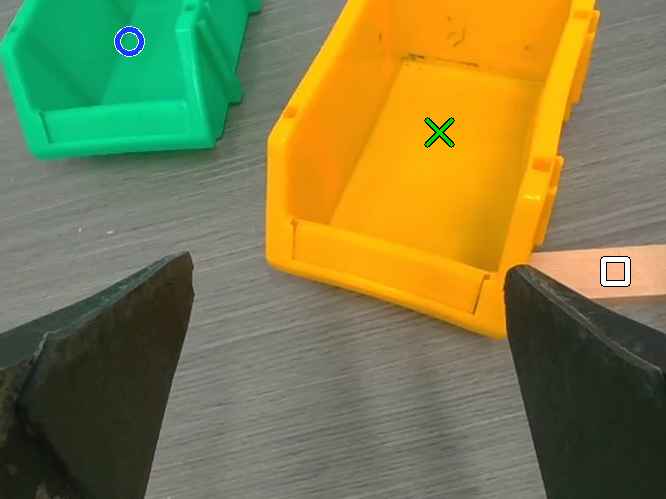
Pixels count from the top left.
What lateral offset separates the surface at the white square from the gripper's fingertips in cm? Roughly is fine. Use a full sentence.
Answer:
The left/right gap between the gripper fingers and the surface at the white square measures 12 cm right.
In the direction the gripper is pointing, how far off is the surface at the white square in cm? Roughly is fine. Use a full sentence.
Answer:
Looking down the gripper's axis, the fingertips are behind the surface at the white square by 6 cm.
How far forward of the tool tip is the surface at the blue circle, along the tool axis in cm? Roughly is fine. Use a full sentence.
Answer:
The fingertips would draw level with the surface at the blue circle after a forward move of 28 cm.
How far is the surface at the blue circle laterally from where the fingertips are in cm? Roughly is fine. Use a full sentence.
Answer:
Relative to the jaws, the side-to-side position of the surface at the blue circle is 17 cm left.
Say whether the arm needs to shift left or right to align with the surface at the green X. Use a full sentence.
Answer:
Horizontally, the surface at the green X is offset from the gripper to the right.
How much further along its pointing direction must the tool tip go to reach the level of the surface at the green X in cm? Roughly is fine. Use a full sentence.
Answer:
The surface at the green X lies ahead of the gripper tips, along the gripper axis, by 16 cm.
